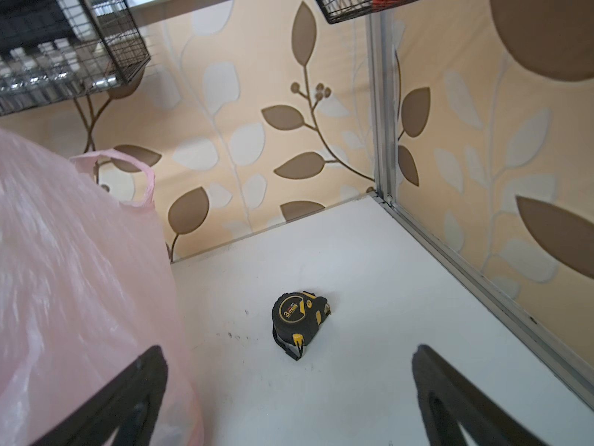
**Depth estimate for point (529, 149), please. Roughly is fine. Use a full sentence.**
The distance between the lens and point (529, 149) is 11 inches.

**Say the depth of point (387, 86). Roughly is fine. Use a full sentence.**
Point (387, 86) sits 18 inches from the camera.

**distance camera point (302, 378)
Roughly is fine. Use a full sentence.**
Point (302, 378) is at a depth of 11 inches.

